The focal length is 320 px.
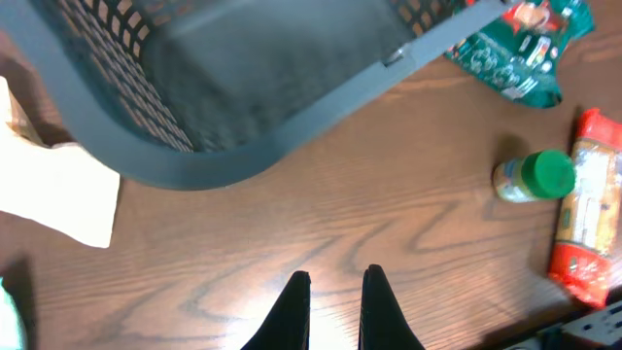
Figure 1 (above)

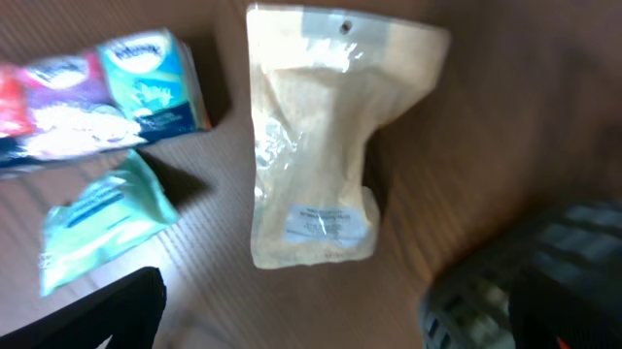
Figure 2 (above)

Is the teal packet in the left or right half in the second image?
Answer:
left
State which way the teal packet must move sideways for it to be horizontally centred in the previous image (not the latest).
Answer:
left
